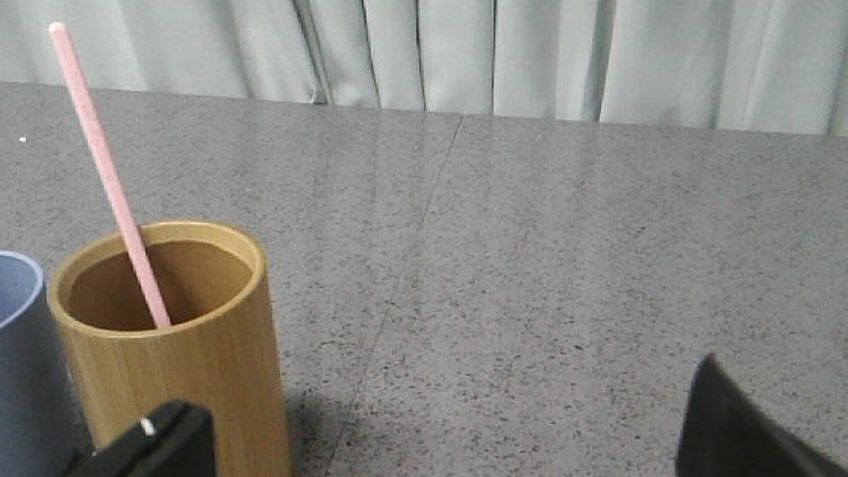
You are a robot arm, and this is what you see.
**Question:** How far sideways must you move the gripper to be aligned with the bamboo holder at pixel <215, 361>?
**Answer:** Probably 84 mm to the left.

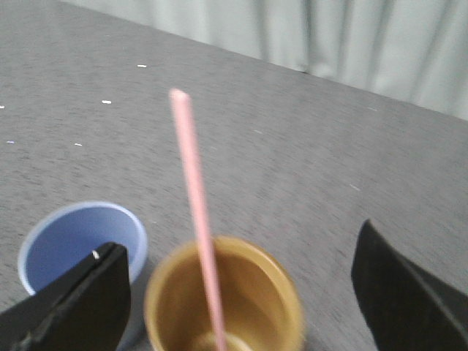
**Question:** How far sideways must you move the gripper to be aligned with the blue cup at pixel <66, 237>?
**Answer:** Probably 126 mm to the left.

